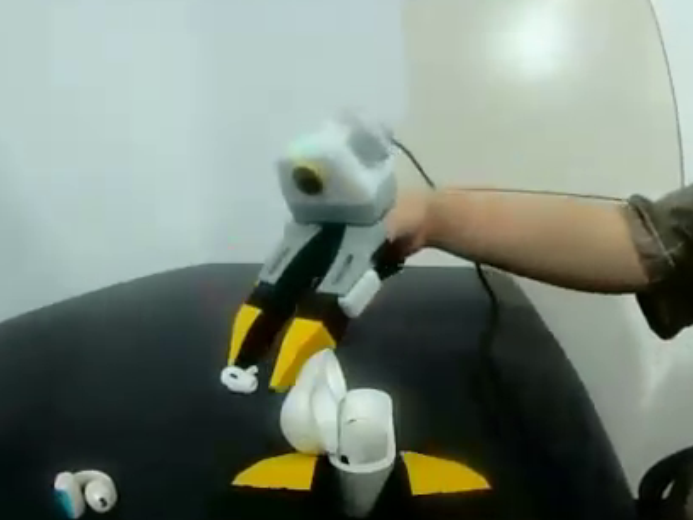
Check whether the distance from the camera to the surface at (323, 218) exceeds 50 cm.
No

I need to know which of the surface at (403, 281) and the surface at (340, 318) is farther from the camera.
It would be the surface at (403, 281).

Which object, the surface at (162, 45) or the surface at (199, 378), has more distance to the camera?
It's the surface at (162, 45).

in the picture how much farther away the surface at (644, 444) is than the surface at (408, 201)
Estimated 25.6 cm.

